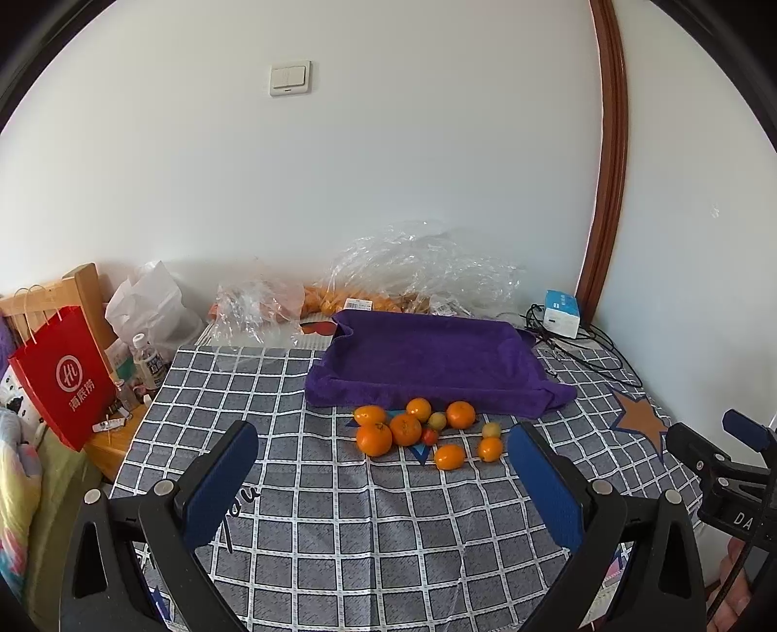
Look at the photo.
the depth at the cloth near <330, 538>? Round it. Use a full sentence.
The cloth near <330, 538> sits 24 cm from the camera.
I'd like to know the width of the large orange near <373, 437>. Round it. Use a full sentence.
Side to side, the width of the large orange near <373, 437> is about 4 cm.
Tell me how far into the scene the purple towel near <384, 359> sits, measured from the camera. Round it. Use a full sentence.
The purple towel near <384, 359> has a depth from the camera of 50 cm.
